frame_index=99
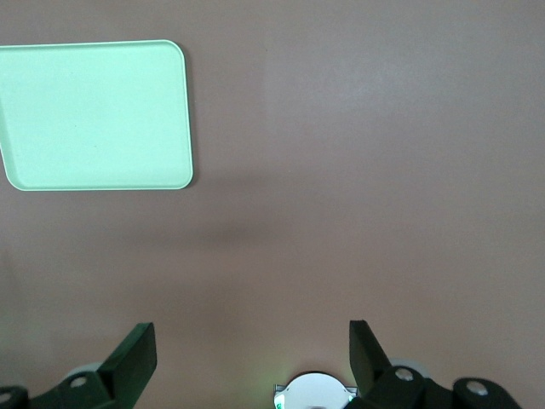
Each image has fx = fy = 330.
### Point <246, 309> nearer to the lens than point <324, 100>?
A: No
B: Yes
A

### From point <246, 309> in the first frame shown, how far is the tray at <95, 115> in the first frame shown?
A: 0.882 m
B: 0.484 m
B

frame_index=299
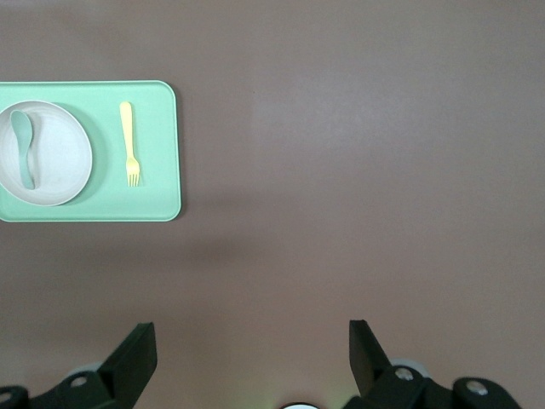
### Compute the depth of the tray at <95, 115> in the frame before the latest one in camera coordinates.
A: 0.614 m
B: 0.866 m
A

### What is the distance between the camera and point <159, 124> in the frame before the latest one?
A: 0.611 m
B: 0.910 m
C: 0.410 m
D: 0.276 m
A

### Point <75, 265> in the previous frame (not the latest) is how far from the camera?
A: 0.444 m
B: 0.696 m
B

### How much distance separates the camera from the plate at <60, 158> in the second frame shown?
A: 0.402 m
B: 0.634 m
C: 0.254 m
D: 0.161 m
B

